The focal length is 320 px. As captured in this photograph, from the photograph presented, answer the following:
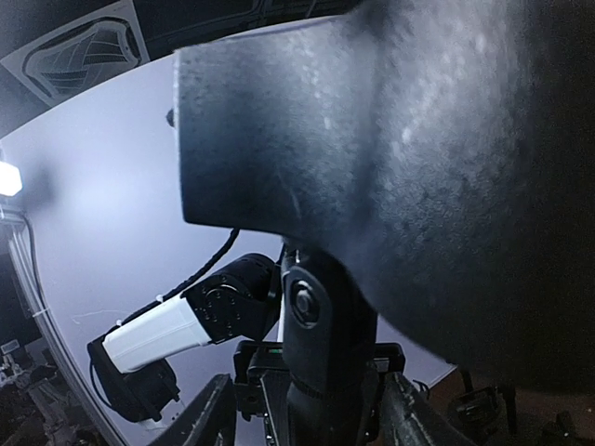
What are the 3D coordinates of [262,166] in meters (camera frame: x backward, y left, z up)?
(-0.061, 0.008, 0.011)

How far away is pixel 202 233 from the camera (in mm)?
584

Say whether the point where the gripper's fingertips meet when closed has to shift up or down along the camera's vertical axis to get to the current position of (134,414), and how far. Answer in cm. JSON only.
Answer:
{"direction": "down", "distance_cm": 19.5}

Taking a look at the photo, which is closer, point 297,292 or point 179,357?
point 297,292

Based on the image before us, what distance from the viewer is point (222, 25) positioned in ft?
7.297

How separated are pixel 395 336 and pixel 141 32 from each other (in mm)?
2535

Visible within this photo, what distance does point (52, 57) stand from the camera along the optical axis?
1.444 metres

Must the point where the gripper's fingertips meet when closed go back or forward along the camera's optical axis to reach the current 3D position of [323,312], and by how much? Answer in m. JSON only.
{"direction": "back", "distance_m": 0.024}

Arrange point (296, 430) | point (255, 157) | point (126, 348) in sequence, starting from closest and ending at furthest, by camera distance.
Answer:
point (255, 157), point (296, 430), point (126, 348)

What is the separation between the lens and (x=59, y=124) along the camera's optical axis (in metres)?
0.508

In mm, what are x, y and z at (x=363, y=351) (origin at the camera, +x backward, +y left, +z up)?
(-75, -16, -34)

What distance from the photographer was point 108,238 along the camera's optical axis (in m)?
0.534

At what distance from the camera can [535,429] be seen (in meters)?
0.357

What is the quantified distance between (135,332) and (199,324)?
0.098 meters

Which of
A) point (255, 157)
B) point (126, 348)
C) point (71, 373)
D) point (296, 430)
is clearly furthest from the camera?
point (71, 373)

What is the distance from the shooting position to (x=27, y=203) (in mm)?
484

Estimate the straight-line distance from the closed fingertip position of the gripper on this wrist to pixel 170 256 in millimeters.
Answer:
538

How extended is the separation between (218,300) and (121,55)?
2.470 meters

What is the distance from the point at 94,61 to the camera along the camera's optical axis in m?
1.763

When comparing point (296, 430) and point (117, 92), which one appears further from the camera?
point (117, 92)

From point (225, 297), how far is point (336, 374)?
186mm

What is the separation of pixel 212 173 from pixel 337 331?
45 millimetres

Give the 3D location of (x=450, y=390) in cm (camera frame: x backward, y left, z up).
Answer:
(-59.2, -33.8, -38.6)

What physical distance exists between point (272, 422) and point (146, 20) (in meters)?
2.591

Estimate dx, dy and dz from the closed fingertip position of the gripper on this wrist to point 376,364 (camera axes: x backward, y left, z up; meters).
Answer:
(-0.075, -0.041, -0.029)

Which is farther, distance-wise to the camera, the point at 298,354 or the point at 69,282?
the point at 69,282

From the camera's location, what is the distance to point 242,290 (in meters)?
0.245
